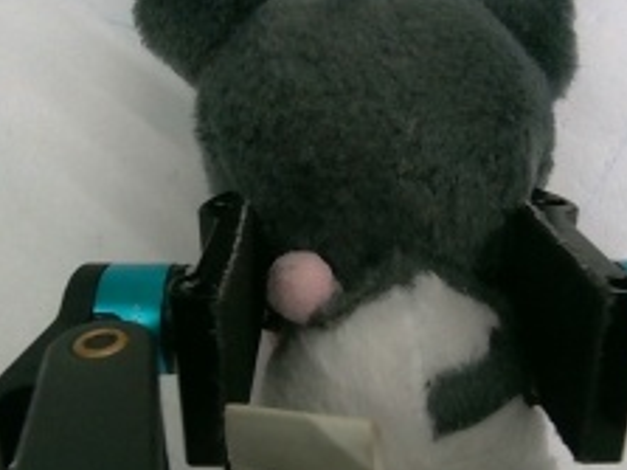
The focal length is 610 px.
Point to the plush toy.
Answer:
(383, 159)

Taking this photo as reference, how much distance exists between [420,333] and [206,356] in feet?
0.086

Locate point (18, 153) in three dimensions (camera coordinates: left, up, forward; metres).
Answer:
(0.068, 0.019, 0.141)

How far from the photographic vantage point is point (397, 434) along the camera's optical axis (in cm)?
7.5

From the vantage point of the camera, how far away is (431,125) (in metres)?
0.078

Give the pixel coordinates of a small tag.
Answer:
(307, 465)

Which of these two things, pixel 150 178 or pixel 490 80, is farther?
pixel 150 178

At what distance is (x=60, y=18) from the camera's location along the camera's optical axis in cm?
14.8

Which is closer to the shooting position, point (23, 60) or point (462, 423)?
point (462, 423)

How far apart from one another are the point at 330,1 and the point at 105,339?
52 millimetres

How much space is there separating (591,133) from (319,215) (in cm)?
8.6

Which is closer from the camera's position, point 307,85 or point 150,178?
point 307,85

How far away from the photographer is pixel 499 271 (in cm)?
8.5

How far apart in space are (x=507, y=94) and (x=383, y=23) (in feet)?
0.063

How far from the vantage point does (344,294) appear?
3.13 inches

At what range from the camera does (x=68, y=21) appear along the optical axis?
0.148 metres

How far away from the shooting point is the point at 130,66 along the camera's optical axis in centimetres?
14.4

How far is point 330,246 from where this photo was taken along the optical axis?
0.262 ft

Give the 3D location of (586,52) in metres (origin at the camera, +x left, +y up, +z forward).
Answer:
(-0.064, 0.043, 0.140)
